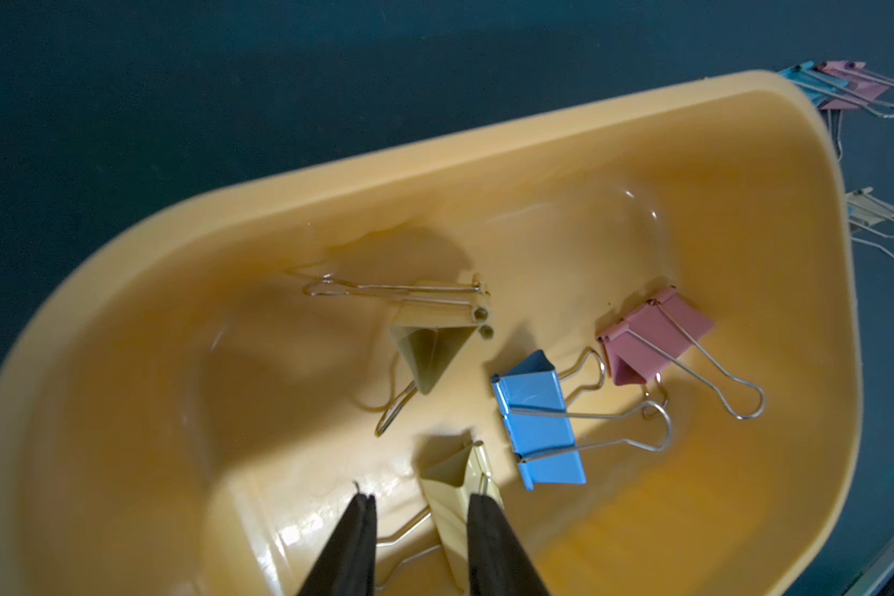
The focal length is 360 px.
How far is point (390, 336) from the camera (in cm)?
13.2
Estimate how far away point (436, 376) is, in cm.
13.2
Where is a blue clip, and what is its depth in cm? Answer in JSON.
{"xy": [821, 88], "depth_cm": 21.7}
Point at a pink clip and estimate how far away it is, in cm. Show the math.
Position in the image: (635, 361)
Endpoints: (610, 367), (691, 307)
Apparent size = sqrt((691 - 610)^2 + (367 - 307)^2) = 101 px
Actual size ≈ 4.9 cm
Depth = focal length * actual size / apparent size = 360 * 4.9 / 101 = 17.5 cm
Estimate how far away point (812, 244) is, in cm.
12.8
